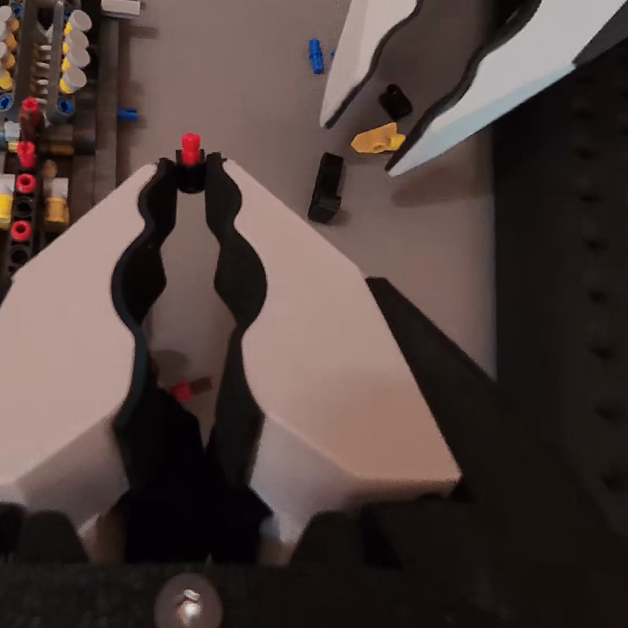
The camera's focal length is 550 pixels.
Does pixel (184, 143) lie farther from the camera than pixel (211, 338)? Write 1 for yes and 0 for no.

0

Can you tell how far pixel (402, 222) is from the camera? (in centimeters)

23.7 centimetres

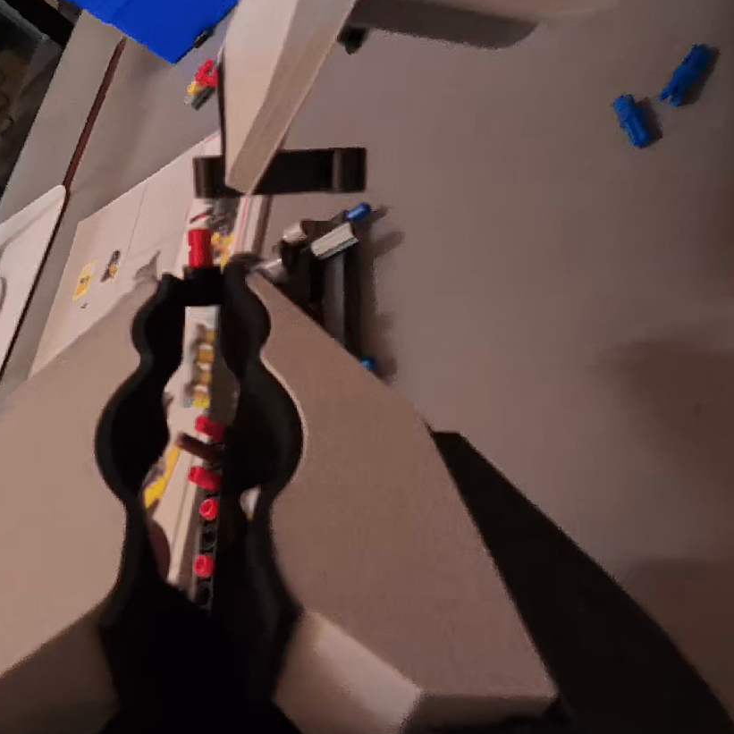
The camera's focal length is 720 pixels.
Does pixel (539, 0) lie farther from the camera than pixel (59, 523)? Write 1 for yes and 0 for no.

1

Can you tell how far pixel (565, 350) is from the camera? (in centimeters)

19.3 centimetres

